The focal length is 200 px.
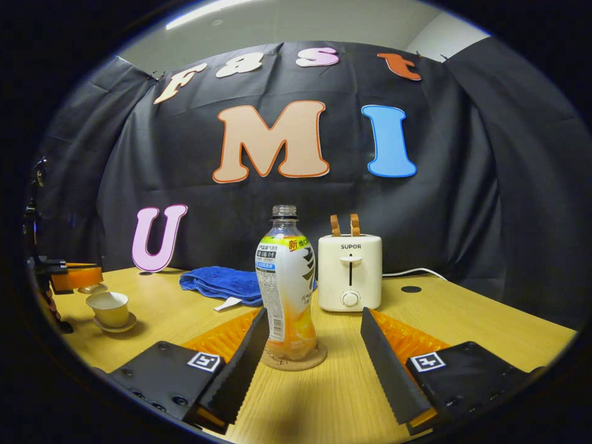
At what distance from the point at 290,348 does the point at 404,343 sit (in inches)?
5.36

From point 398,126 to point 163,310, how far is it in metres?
0.765

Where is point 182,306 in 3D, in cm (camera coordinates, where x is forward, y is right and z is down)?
(32.1, -23.5, 18.9)

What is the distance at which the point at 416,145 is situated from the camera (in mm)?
450

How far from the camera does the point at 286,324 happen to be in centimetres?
17.2

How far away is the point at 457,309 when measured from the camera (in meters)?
0.233

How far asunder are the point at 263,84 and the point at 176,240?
65.6 centimetres

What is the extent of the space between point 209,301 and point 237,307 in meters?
0.070

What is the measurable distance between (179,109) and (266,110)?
0.400 meters

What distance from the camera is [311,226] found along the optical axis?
1.733 ft

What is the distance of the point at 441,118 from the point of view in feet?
1.370

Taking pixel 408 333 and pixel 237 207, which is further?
pixel 237 207

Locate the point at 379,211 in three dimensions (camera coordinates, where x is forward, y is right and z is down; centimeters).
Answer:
(48.7, 21.8, -3.3)

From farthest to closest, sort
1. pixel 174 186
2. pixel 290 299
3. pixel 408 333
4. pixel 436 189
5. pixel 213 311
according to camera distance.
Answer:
pixel 174 186 > pixel 436 189 > pixel 213 311 > pixel 290 299 > pixel 408 333

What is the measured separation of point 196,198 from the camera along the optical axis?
57.2 cm

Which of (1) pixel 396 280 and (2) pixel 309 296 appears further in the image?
(1) pixel 396 280

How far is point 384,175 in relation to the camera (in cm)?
47.2

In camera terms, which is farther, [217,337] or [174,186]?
[174,186]

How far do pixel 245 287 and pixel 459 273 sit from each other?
607 mm

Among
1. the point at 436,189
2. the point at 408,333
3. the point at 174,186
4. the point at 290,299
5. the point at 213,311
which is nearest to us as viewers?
the point at 408,333

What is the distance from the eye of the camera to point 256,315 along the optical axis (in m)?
0.128

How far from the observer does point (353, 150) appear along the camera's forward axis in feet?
1.574

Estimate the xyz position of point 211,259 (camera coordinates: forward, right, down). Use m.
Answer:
(0.588, -0.275, 0.132)
